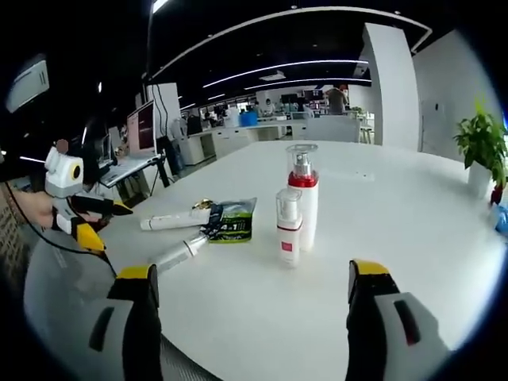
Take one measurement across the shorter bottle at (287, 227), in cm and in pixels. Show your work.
Physical size ≈ 2.9 cm
Edge pixels: (277, 228), (301, 227)
Size in pixels = √((301 - 277)² + (228 - 227)²) = 24 px
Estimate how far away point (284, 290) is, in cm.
19.3
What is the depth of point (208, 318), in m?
0.163
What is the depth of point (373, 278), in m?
0.065
